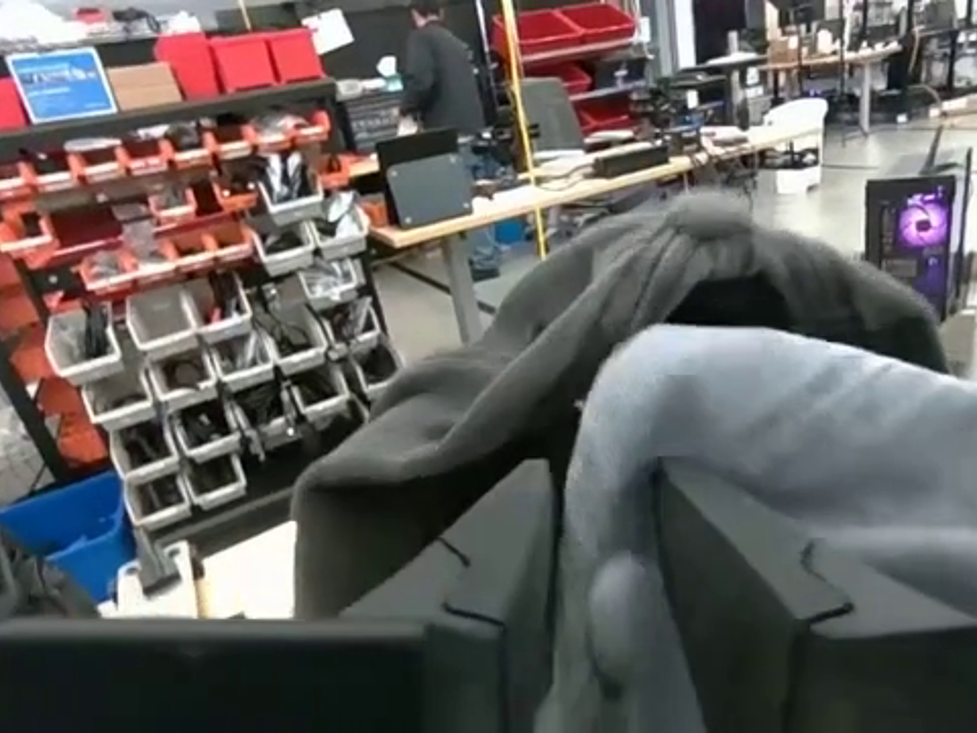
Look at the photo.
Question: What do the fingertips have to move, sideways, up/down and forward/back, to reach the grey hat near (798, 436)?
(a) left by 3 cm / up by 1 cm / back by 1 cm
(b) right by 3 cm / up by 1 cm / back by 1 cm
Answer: (b) right by 3 cm / up by 1 cm / back by 1 cm

